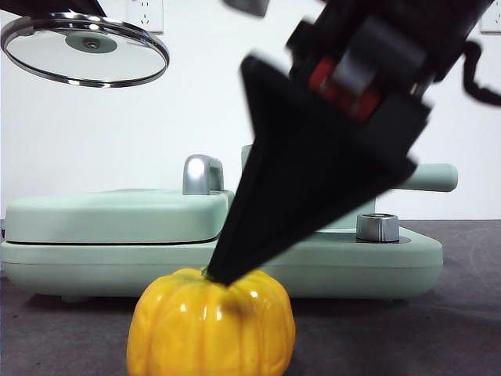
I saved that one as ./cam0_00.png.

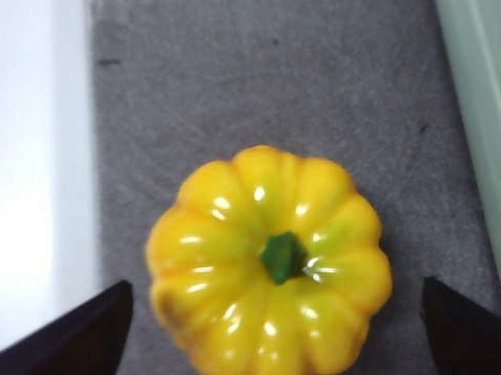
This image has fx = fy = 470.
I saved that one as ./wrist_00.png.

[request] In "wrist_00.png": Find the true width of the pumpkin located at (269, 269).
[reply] 75mm
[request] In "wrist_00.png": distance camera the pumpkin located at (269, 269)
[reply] 139mm
